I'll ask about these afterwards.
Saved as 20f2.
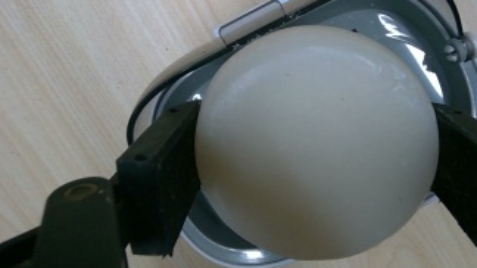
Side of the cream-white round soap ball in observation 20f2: right.
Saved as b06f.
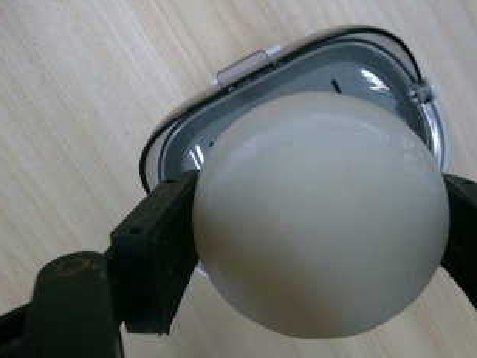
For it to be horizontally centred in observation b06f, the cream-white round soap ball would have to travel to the left.
